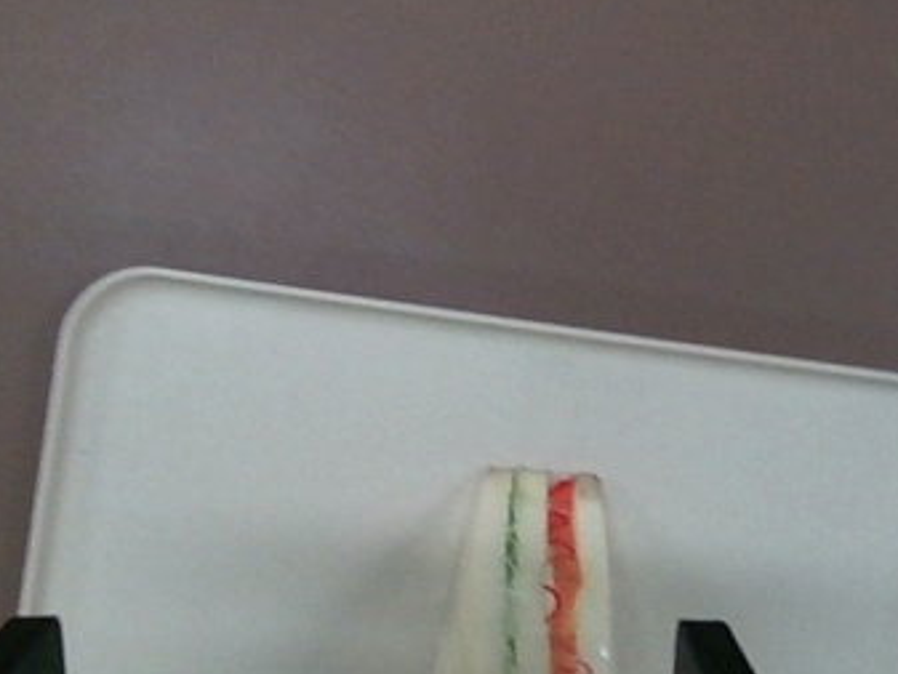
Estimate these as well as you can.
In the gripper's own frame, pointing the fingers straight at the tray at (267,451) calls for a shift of 6.2 cm left and 4.8 cm down.
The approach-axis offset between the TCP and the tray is 24.7 cm.
